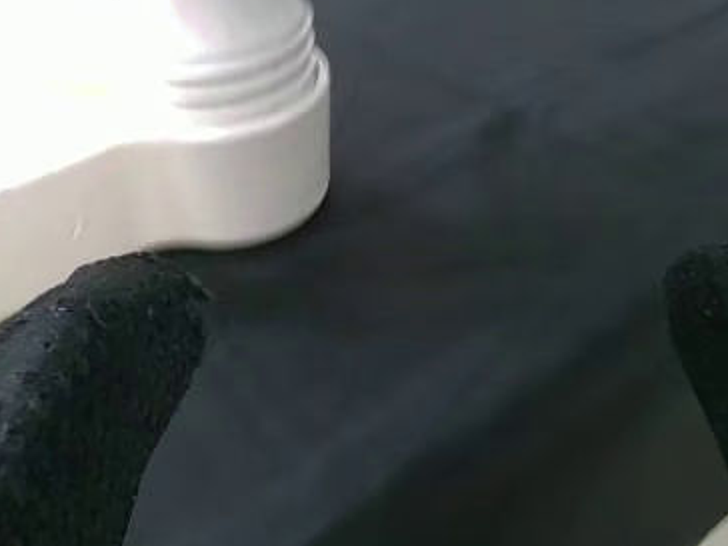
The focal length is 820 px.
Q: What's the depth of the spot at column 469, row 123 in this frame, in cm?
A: 27.7 cm
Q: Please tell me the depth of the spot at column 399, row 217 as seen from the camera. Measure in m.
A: 0.236 m
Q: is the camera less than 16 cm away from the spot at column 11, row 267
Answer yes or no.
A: no
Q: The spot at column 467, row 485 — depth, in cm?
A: 18.3 cm
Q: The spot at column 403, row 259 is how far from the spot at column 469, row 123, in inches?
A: 3.0 in
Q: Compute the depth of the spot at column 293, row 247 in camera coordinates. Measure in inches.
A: 8.9 in
